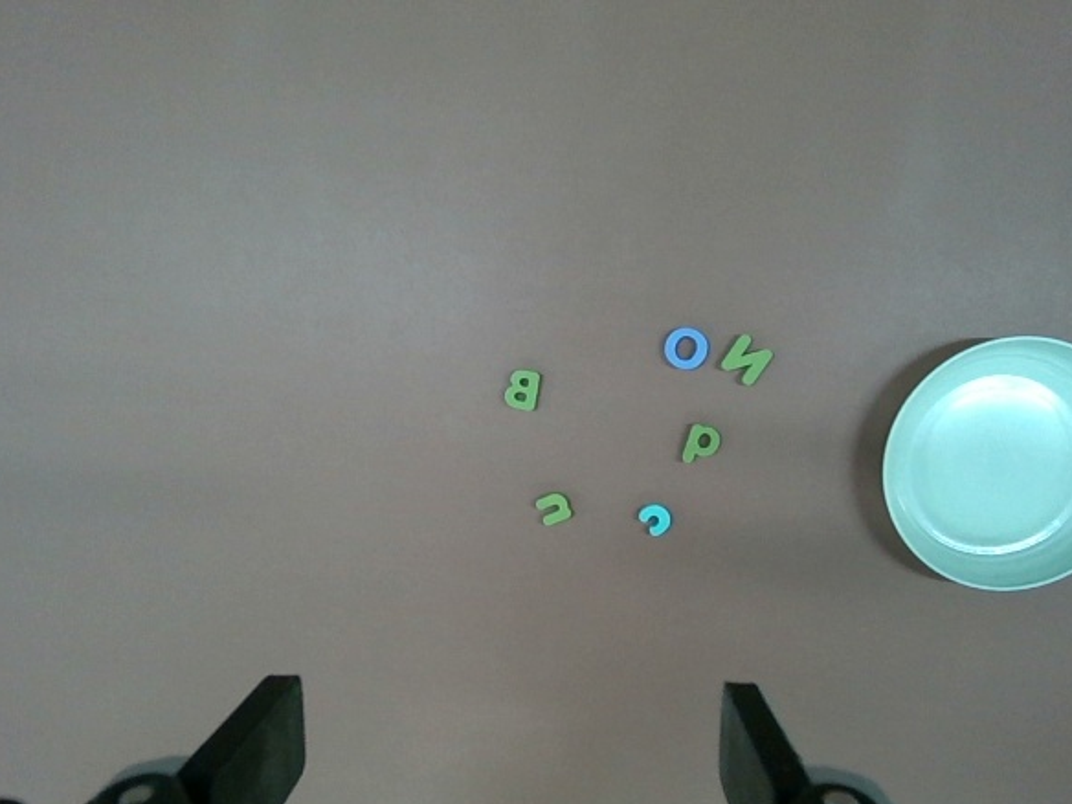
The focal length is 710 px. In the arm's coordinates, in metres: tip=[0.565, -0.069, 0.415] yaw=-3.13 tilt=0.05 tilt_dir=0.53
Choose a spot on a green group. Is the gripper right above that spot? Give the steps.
Green group: at (700, 443)
Where the gripper would land: (567, 467)
Gap right in the image: about 0.107 m
Gap up in the image: about 0.018 m
Image right, in the arm's axes = (cos(yaw), sin(yaw)) = (cos(-3.13), sin(-3.13)) = (-1.000, -0.012)
Image up, in the arm's axes = (-sin(yaw), cos(yaw)) = (0.012, -1.000)
Move = gap right * image right + gap up * image up = 0.107 * (-1.000, -0.012) + 0.018 * (0.012, -1.000) = (-0.107, -0.019) m
Target = tip + move = (0.565, -0.069) + (-0.107, -0.019) = (0.458, -0.088) m
Length of the move = sqrt((-0.107)^2 + (-0.019)^2) = 0.109 m
Lined up (within 0.02 m)? 0.109 >= 0.02, so no
